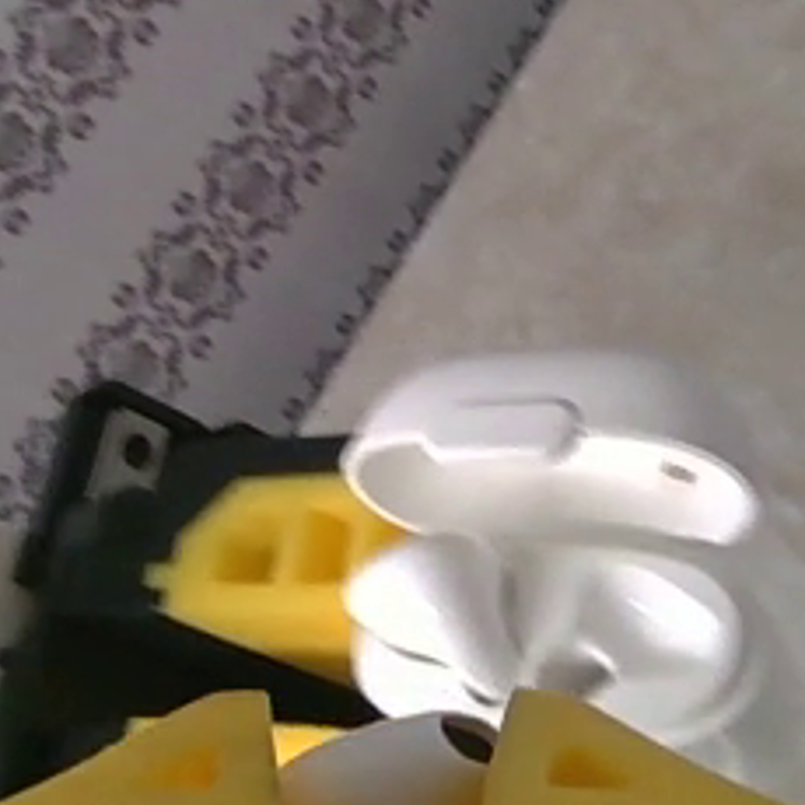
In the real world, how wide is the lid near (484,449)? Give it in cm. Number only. 1.8
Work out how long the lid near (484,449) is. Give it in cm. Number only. 4.2
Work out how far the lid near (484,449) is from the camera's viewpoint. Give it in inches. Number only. 5.4
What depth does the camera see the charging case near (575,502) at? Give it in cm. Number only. 14.1
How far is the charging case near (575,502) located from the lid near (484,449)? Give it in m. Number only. 0.012
